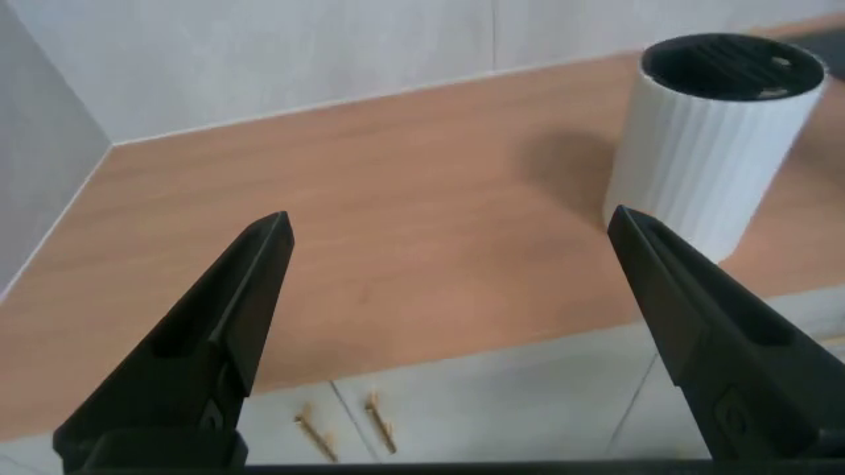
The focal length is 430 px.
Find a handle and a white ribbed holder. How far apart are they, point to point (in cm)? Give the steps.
Handle: pixel (321, 441), depth: about 55.2 cm
White ribbed holder: pixel (703, 149), depth: about 35.6 cm
Difference in the image plane: about 49.8 cm
Depth difference = 55.2 - 35.6 = 19.6 cm
Straight-line distance = sqrt(difference in the image plane^2 + depth difference^2) = sqrt(49.8^2 + 19.6^2) = 53.5 cm
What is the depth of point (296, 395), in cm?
44.0
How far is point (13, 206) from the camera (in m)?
0.617
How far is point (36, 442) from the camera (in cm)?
44.0
